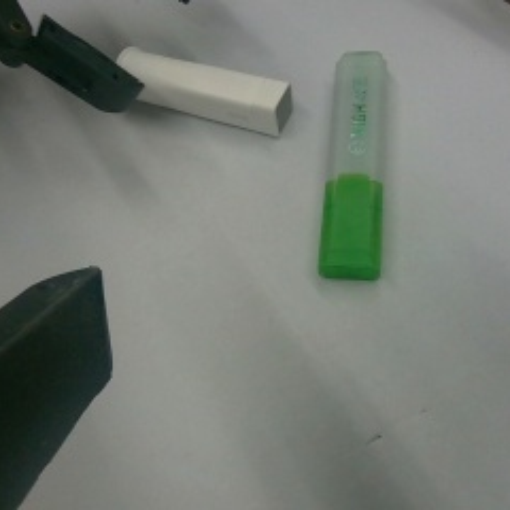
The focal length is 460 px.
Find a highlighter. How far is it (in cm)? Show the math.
Location: (353, 160)
Endpoints: (327, 164), (382, 166)
Apparent size = sqrt((382 - 327)^2 + (166 - 164)^2) = 55 px
True size: about 2.3 cm
Distance = focal length * true size / apparent size = 460 * 2.3 / 55 = 19.2 cm
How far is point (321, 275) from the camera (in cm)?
18.2
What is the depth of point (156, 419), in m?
0.166
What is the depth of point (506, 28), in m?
0.242
